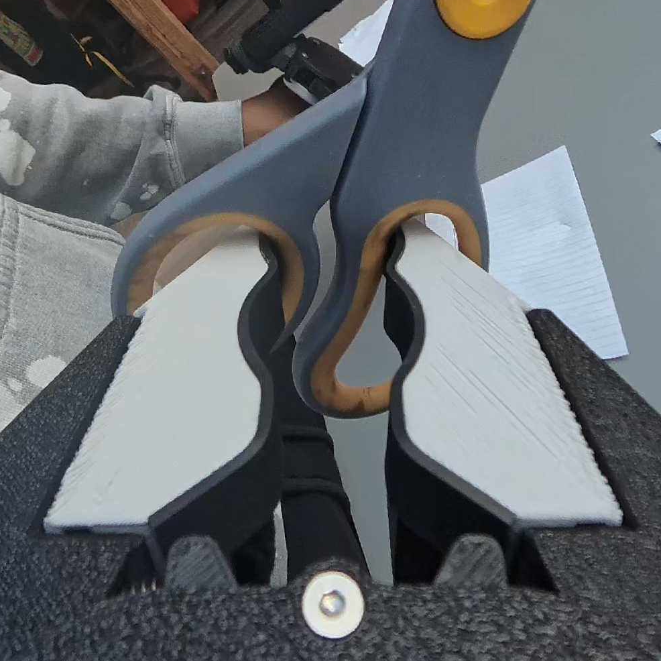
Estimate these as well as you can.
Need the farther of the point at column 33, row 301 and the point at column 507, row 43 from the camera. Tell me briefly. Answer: The point at column 33, row 301, by depth.
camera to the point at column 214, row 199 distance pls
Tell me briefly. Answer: I'd estimate 105 millimetres.
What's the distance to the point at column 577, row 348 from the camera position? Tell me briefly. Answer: About 88 millimetres.
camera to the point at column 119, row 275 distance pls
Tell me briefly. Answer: 114 millimetres from the camera.
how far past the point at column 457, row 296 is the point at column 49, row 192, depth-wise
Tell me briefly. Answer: I'd say 308 millimetres.
